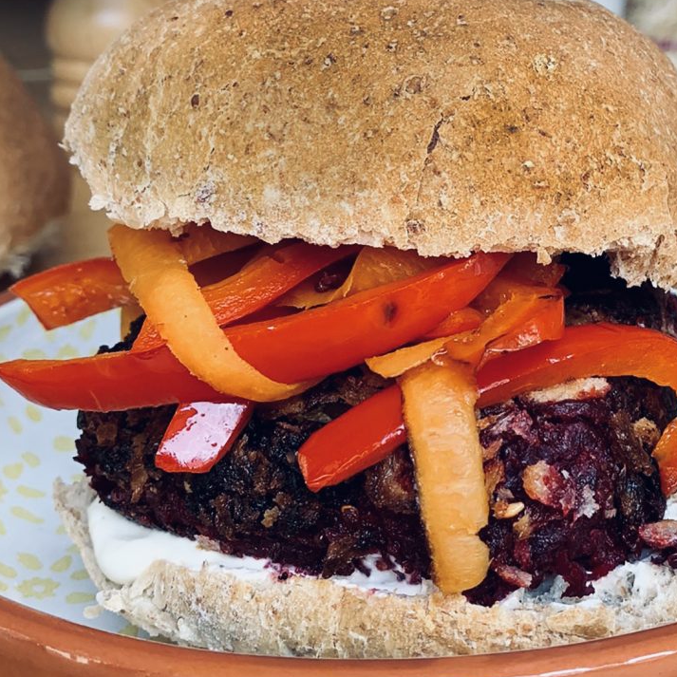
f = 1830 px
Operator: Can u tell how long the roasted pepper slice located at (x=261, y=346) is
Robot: 7.7 cm
